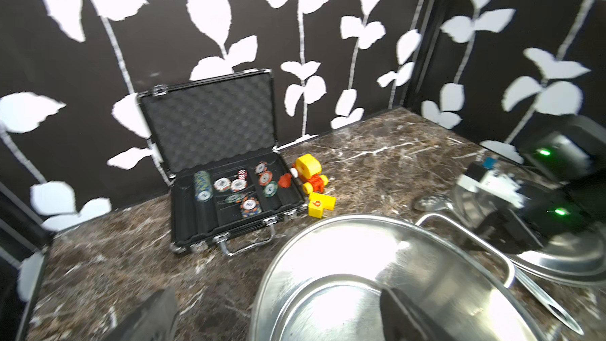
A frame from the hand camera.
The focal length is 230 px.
The side offset from the fingertips to the yellow block seen at (328, 200) works out to 119 millimeters to the right.
Projected onto the approach axis, the distance from the fingertips to the yellow block seen at (328, 200) comes to 377 millimeters.
